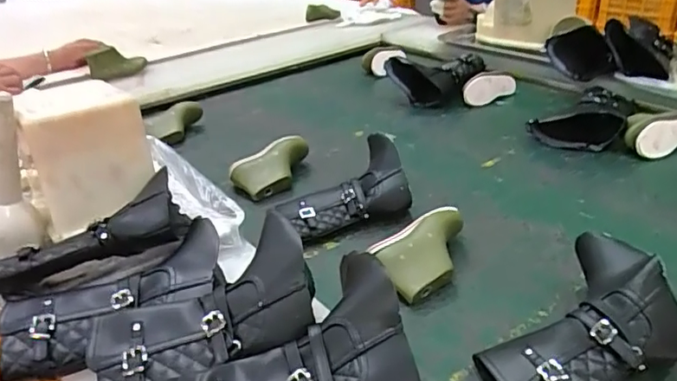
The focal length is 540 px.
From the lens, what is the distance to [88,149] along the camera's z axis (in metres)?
0.653

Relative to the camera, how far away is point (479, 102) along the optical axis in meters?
1.196

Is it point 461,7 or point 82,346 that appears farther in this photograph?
point 461,7

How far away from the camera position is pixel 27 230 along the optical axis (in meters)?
0.655

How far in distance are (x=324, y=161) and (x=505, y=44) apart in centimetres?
68.3

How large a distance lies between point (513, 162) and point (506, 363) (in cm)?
51.4

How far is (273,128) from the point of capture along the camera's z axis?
1.307m

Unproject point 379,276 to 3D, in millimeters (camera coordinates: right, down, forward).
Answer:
(36, 76, 480)

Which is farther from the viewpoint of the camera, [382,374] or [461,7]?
[461,7]

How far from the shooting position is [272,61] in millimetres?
1502

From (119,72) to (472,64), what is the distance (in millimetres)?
808

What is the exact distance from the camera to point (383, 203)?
79.1cm

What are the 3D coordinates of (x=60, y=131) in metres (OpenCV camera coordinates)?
(-0.310, -0.066, 0.604)

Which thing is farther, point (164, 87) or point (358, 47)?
point (358, 47)

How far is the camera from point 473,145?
1003 millimetres

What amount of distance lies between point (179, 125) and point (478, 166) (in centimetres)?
60.6

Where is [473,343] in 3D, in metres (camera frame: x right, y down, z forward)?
(0.146, 0.165, 0.587)

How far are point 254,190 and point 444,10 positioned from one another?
3.588ft

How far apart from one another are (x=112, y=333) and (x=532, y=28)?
1.221m

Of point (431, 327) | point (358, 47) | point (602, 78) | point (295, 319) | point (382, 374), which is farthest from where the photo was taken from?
point (358, 47)

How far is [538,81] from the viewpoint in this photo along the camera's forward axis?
1309mm

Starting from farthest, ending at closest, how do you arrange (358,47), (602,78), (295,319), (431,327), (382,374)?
(358,47) → (602,78) → (431,327) → (295,319) → (382,374)

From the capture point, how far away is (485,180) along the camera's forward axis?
897mm
